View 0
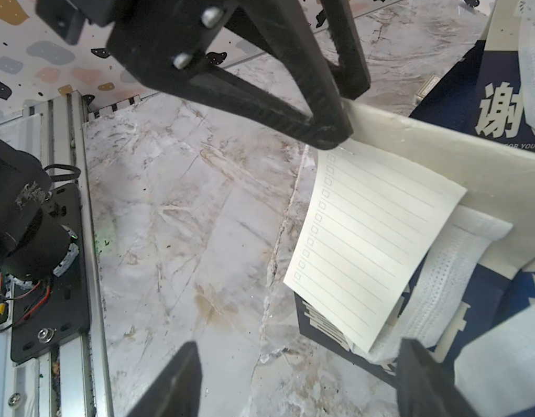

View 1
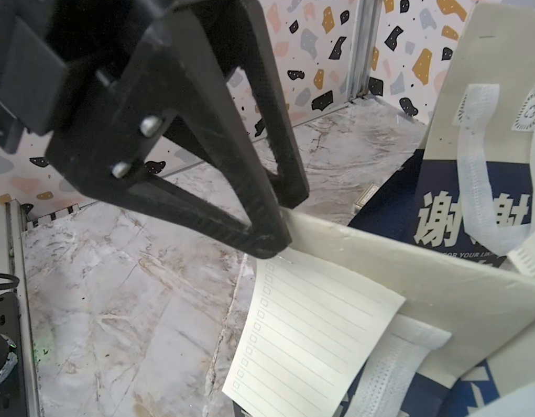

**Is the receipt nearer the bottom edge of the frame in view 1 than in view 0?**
Yes

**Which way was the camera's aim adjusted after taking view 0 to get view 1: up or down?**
Up

